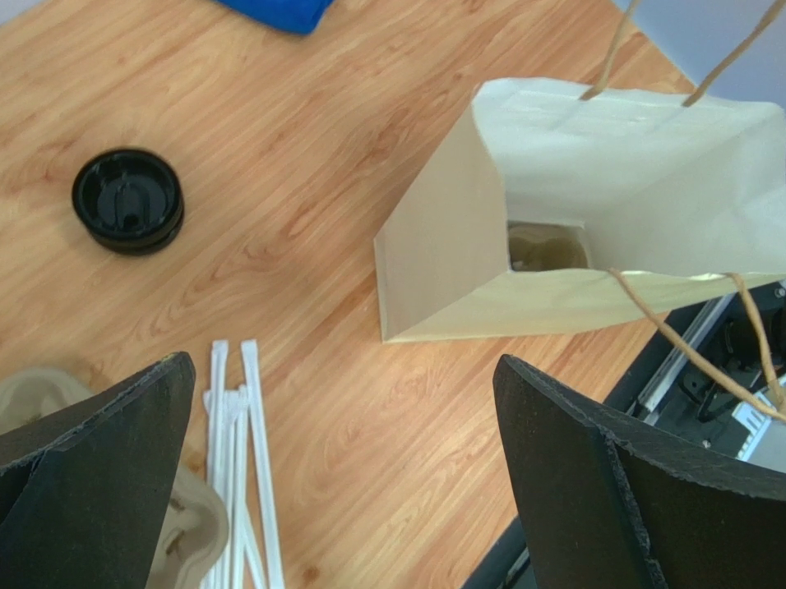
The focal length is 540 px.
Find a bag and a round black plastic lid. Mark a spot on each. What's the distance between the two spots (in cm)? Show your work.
Bag: pixel (581, 179), depth ≈ 43.9 cm
Round black plastic lid: pixel (128, 204), depth ≈ 47.0 cm
Difference across the image ≈ 38.7 cm
Depth difference = 47.0 - 43.9 = 3.1 cm
Total distance = sqrt(difference across the image^2 + depth difference^2) = sqrt(38.7^2 + 3.1^2) = 38.8 cm
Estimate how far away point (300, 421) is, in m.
0.50
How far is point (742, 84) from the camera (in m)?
0.71
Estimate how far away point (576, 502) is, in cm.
9.6
